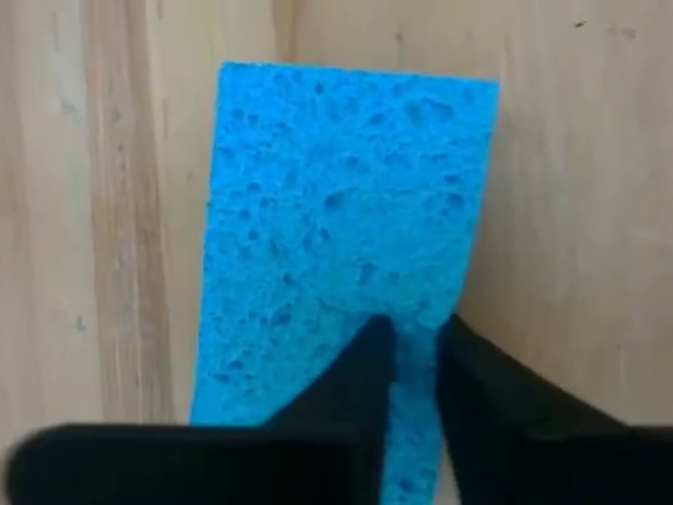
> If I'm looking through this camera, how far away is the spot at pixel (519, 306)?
0.095 m
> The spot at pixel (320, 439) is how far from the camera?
0.034 m
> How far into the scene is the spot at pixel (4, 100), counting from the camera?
0.133 m
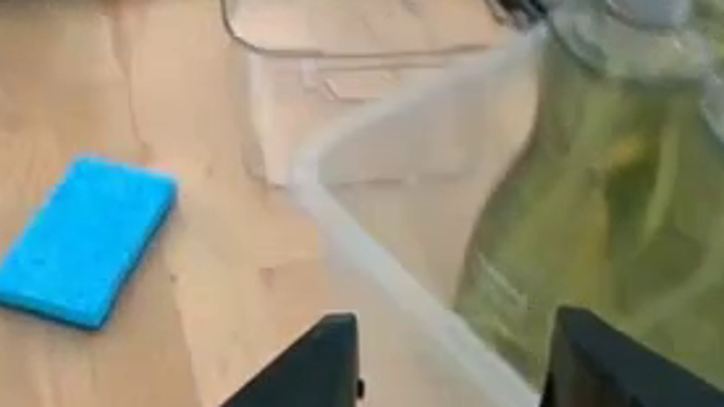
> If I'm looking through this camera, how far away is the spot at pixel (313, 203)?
0.302 m
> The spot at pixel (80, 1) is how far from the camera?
0.648 m
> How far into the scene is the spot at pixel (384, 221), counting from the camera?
0.360 m
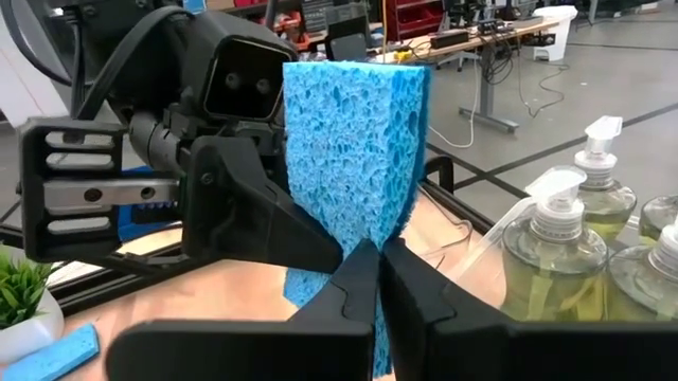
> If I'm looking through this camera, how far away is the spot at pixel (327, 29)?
2.342 m
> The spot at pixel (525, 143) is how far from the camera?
2.682 m
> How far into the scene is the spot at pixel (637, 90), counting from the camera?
3.196 m
